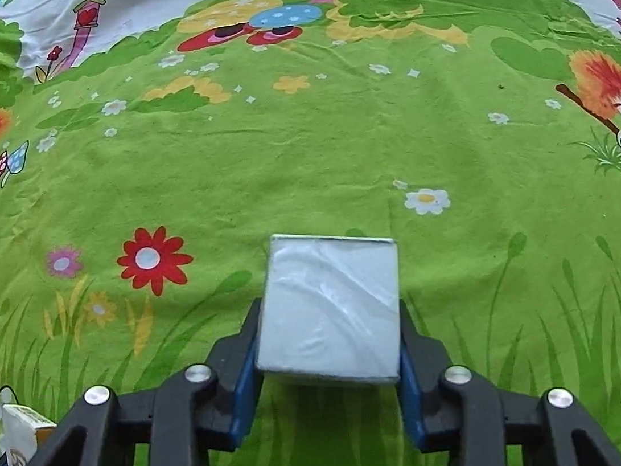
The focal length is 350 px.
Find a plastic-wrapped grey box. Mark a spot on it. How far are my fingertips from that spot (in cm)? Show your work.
Where the fingertips would meet: pixel (333, 312), depth: about 12.9 cm
Plastic-wrapped grey box: pixel (332, 303), depth: about 9.7 cm
Ahead = object depth - fingertip depth = 9.7 - 12.9 = -3.2 cm
Right of the fingertips: about -0.1 cm
Down from the fingertips: about -1.2 cm
Distance = sqrt(ahead^2 + right^2 + down^2) = sqrt((-3.2)^2 + (-0.1)^2 + (-1.2)^2) = 3.4 cm
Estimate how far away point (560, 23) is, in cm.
23.8
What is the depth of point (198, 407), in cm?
6.9
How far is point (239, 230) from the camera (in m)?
0.15
